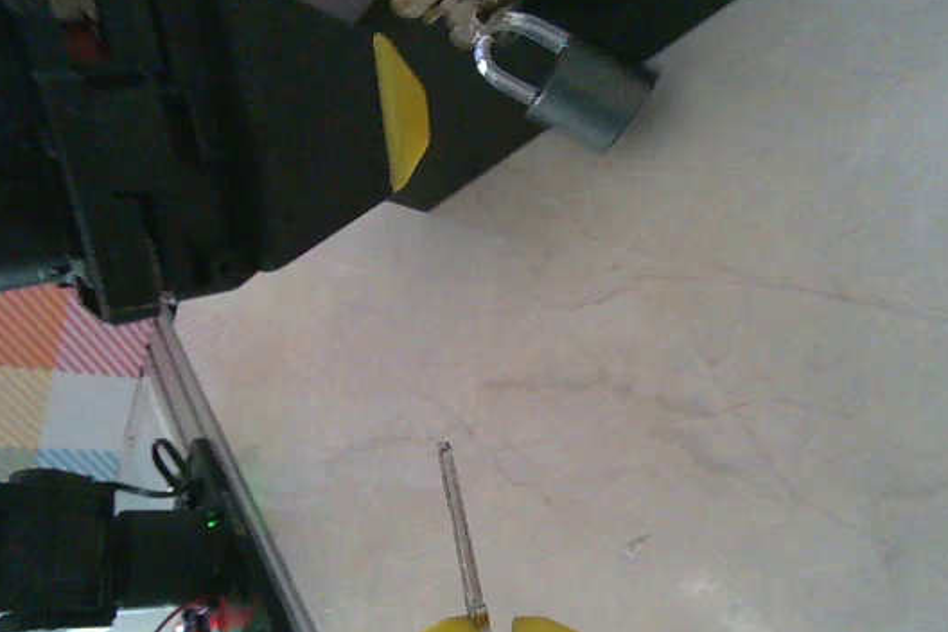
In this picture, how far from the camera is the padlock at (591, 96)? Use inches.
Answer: 8.1 inches from the camera.
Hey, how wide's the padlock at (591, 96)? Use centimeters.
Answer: Around 2.5 centimeters, I'd say.
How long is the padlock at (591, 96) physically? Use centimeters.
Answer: I make the padlock at (591, 96) about 5.1 centimeters.
